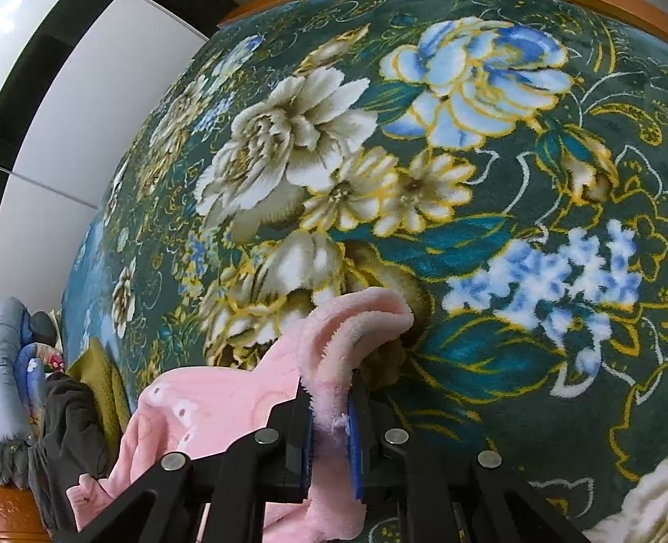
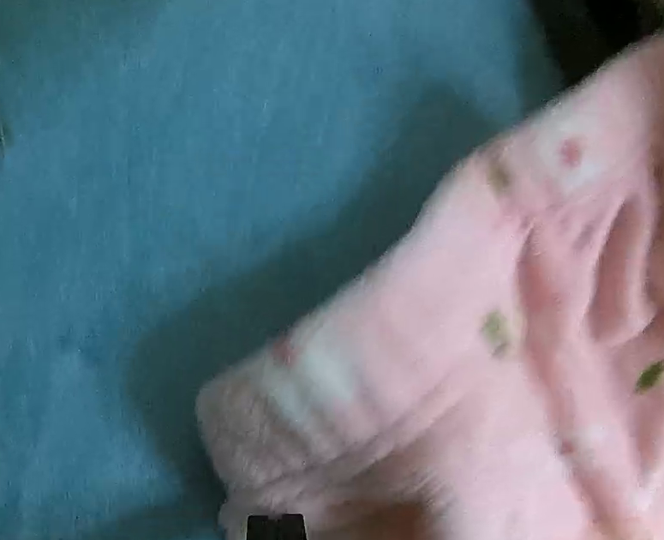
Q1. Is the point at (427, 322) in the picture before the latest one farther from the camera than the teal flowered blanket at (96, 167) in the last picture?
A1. Yes.

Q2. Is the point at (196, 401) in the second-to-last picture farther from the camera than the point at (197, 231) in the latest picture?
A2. Yes.

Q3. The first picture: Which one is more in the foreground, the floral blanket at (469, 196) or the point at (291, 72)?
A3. The floral blanket at (469, 196).

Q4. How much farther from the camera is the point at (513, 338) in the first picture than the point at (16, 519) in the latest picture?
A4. 4.7 centimetres.

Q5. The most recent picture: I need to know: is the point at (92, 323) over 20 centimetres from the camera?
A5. No.

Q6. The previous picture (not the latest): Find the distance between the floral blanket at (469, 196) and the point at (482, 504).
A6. 19.4 centimetres.

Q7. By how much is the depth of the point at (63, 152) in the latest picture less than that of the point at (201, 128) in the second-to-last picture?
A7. 38.3 centimetres.

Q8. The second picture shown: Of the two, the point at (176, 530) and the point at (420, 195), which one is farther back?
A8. The point at (420, 195).

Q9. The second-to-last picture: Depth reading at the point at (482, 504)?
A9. 4.8 centimetres.

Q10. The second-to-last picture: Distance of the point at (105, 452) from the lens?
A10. 32.7 centimetres.

